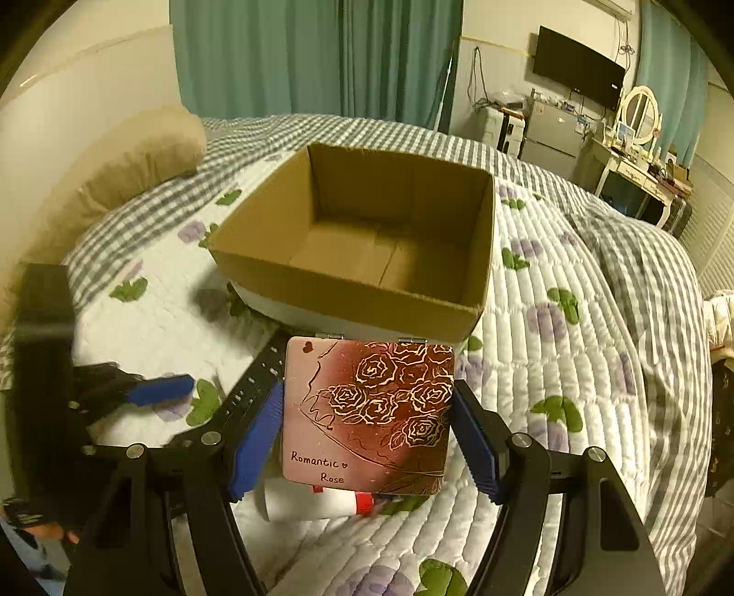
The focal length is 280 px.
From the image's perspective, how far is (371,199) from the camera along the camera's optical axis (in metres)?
0.33

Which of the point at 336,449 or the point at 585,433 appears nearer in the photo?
the point at 336,449

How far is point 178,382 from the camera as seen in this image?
0.17 metres

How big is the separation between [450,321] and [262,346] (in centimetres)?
18.5

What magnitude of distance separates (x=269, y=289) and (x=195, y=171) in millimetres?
296

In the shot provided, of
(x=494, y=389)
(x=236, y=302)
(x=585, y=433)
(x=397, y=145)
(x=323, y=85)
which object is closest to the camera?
(x=585, y=433)

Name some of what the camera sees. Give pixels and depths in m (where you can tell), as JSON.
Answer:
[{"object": "tan pillow", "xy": [128, 169]}, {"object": "pink rose-printed compact case", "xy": [367, 412], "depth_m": 0.101}, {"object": "quilted bedspread", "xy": [573, 366], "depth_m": 0.187}]

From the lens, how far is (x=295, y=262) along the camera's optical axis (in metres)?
0.33

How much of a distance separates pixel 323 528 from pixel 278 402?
0.482ft

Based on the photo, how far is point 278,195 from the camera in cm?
27.4

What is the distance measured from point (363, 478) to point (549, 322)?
0.781 ft

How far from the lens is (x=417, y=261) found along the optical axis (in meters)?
0.32

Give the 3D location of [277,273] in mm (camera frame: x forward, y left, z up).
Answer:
(194, 64, 24)

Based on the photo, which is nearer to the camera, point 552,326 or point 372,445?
point 372,445

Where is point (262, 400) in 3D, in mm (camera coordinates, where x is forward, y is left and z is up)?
(88, 35, -31)

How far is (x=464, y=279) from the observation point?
0.973 feet

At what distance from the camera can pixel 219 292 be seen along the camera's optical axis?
286 millimetres

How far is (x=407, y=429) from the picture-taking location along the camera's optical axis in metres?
0.10
